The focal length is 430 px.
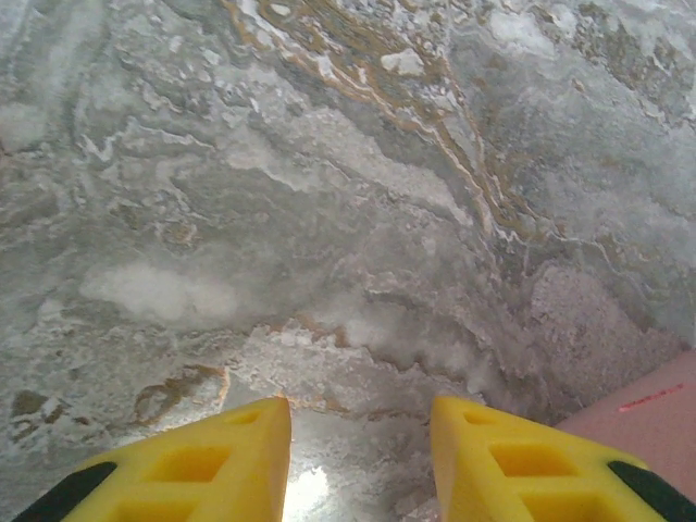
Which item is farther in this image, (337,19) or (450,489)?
(337,19)

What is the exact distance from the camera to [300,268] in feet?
0.38

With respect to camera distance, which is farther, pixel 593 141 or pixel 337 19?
pixel 593 141

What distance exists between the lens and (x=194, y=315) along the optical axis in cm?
10.2

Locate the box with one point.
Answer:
(653, 419)

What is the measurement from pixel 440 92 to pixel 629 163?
12.8 cm

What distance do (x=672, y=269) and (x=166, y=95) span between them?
0.27m

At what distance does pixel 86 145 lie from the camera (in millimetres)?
89

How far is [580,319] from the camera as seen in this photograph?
19.1 cm

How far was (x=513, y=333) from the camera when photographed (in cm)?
16.6

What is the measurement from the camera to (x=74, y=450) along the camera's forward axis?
0.09 meters

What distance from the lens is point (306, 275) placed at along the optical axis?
11.8 centimetres

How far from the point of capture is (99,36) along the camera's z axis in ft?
0.29

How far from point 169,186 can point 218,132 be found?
1.8cm

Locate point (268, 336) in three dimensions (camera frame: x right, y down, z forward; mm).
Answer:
(-22, 20, 112)

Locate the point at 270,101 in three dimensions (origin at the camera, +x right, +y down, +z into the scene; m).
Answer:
(-0.022, -0.042, 0.110)

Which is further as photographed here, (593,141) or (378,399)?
(593,141)

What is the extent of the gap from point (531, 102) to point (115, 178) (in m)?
0.15
